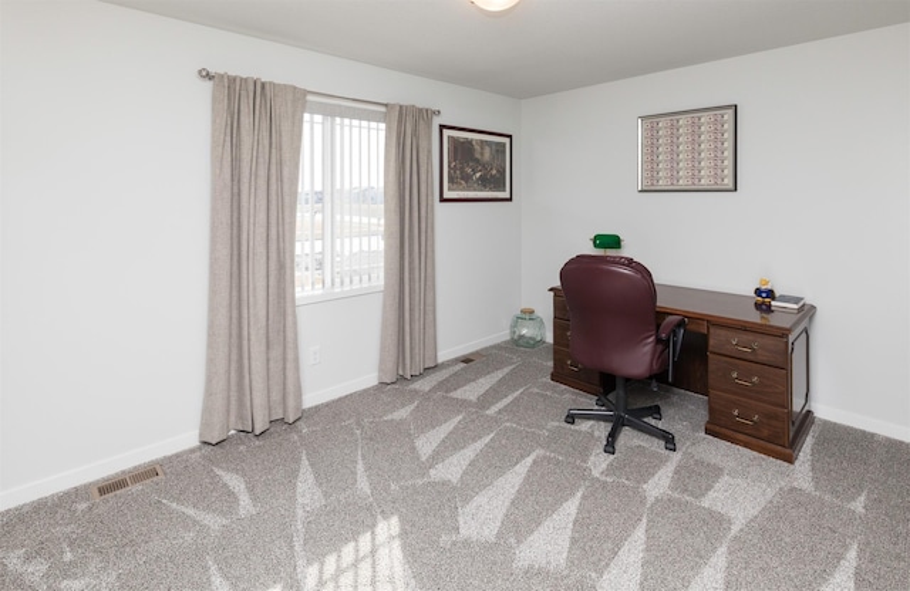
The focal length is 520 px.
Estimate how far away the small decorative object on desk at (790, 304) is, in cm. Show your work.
Edge pixels: (772, 301), (805, 305)
Physical size ≈ 19.5 cm
Size in pixels = √((805 - 772)² + (305 - 301)²) = 33 px
Depth = focal length × physical size / size in pixels = 520 × 19.5 / 33 = 307.3 cm
